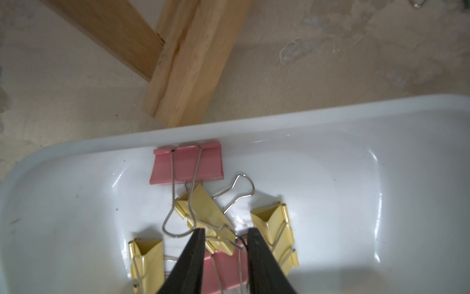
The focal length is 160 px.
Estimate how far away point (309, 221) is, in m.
0.131
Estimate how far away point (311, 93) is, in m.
0.120
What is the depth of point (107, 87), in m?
0.123
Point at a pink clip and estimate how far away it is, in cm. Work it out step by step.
Location: (185, 154)
Opposite edges: (153, 166), (221, 160)
Size in pixels = √((221 - 153)² + (166 - 160)²) = 68 px
True size ≈ 4.9 cm
Depth = focal length × true size / size in pixels = 160 × 4.9 / 68 = 11.5 cm
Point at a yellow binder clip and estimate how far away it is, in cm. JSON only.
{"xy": [270, 217], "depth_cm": 12.0}
